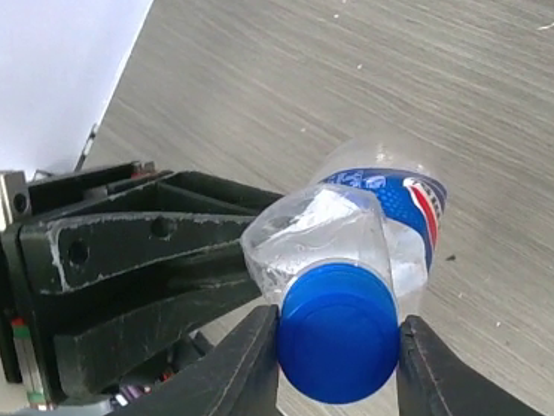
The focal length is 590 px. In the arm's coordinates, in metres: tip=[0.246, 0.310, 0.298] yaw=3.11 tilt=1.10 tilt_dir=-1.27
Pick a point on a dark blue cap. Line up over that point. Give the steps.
Dark blue cap: pixel (338, 328)
Where the gripper would land: (336, 326)
Gap right in the image ≈ 0.009 m
Gap up in the image ≈ -0.001 m
Image right, in the arm's axes = (cos(yaw), sin(yaw)) = (cos(3.11), sin(3.11)) = (-1.000, 0.032)
Image up, in the arm's axes = (-sin(yaw), cos(yaw)) = (-0.032, -1.000)
Move = gap right × image right + gap up × image up = 0.009 × (-1.000, 0.032) + (-0.001) × (-0.032, -1.000) = (-0.009, 0.001) m
Goal = tip + move = (0.246, 0.310) + (-0.009, 0.001) = (0.237, 0.311) m
Distance to move = √((-0.009)² + 0.001²) = 0.009 m
Lined up before the move (within 0.02 m)? 0.009 < 0.02, so yes
